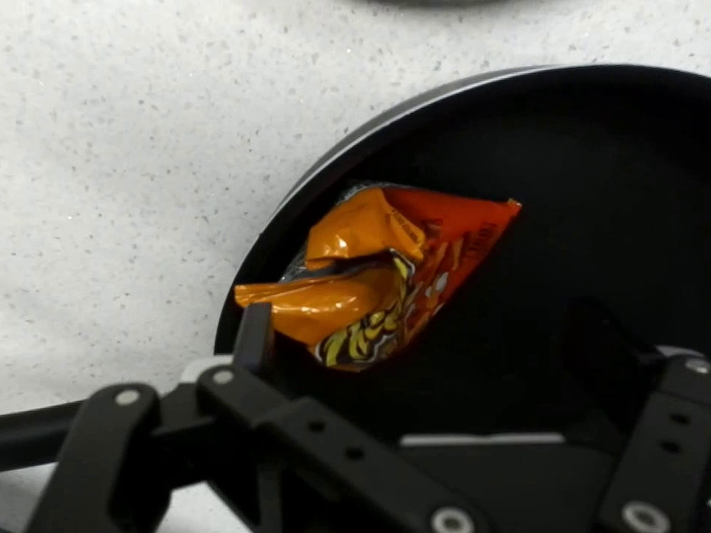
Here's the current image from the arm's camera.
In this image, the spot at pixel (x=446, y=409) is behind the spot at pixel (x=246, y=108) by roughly 9.6 centimetres.
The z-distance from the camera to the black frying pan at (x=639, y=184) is 26.3 centimetres.
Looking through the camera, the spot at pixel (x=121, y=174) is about 24.3 centimetres away.
